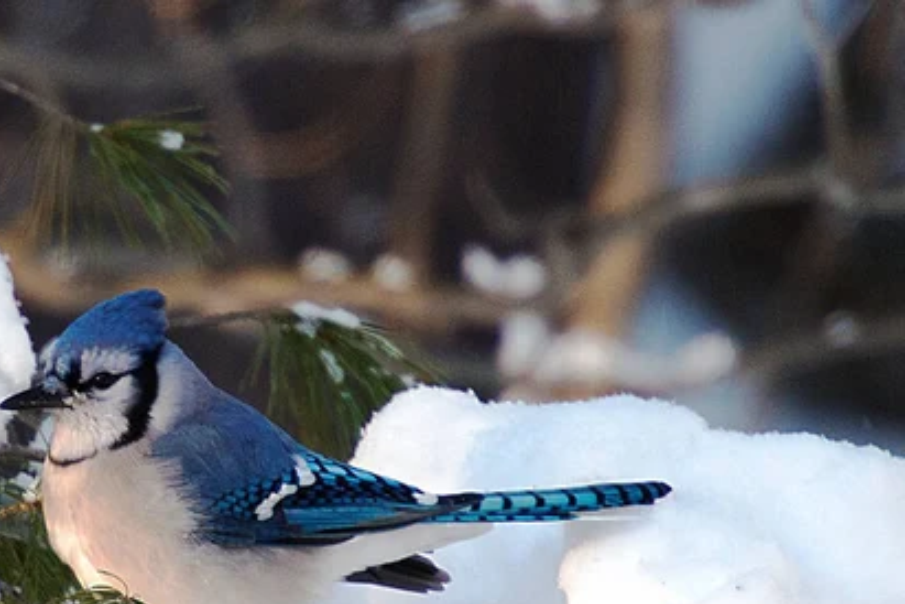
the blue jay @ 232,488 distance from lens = 0.92 m
